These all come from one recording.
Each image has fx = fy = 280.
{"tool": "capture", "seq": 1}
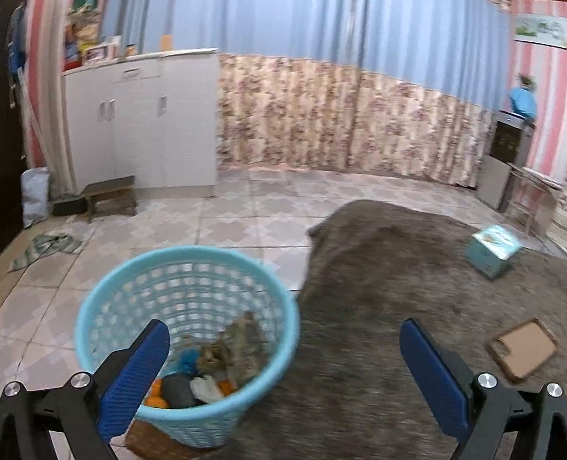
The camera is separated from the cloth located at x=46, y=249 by 4 feet.
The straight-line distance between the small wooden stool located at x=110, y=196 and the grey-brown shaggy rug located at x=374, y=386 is 5 feet.
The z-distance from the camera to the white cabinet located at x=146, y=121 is 5 feet.
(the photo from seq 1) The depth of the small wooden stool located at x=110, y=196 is 5 feet.
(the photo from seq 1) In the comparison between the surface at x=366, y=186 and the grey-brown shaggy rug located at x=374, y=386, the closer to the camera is the grey-brown shaggy rug located at x=374, y=386.
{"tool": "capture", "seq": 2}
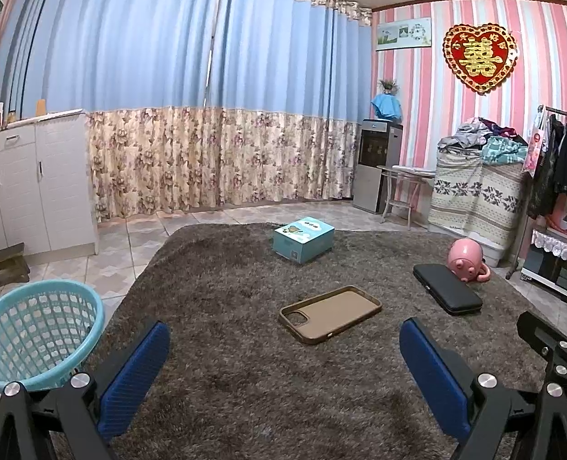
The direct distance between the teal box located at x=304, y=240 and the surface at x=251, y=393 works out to 1 foot.
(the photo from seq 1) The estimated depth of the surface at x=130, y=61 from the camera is 4 feet.
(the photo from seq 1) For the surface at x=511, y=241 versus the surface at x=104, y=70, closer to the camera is the surface at x=511, y=241.
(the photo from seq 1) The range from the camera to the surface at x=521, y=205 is 7 feet.
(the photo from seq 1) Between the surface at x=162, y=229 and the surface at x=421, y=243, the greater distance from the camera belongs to the surface at x=162, y=229.
